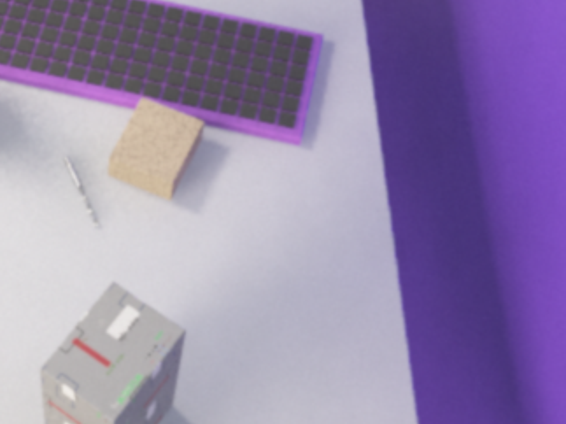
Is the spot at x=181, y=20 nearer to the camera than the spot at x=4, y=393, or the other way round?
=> The spot at x=4, y=393.
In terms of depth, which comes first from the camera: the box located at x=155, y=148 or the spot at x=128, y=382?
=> The spot at x=128, y=382.
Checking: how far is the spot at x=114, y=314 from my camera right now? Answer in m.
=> Roughly 0.913 m.
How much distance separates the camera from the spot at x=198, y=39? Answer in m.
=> Roughly 1.225 m.
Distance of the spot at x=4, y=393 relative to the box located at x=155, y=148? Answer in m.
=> Roughly 0.266 m.
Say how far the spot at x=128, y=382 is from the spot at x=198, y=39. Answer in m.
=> Roughly 0.448 m.
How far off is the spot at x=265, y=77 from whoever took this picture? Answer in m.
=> Roughly 1.217 m.
